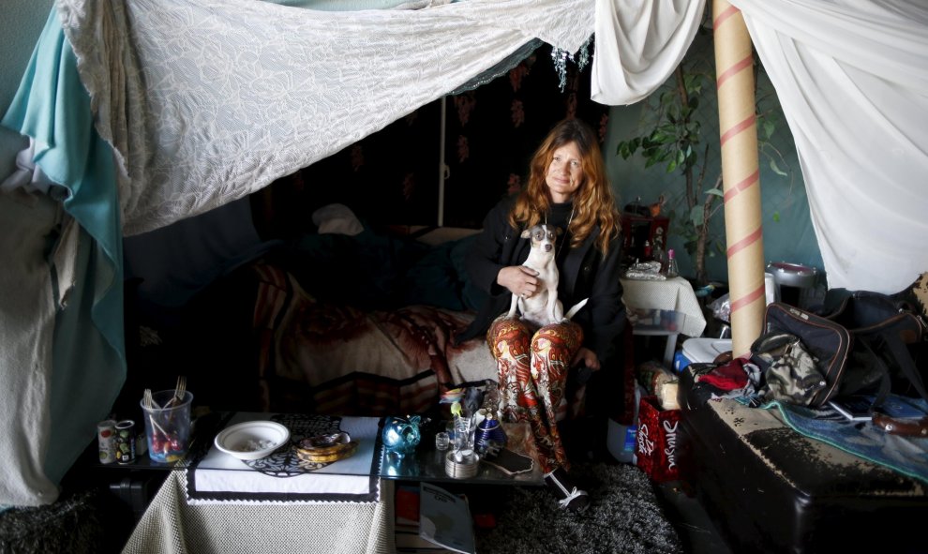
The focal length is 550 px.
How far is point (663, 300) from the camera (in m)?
2.541
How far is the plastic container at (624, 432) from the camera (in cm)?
228.7
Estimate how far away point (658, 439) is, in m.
2.115
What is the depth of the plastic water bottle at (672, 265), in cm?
266.4
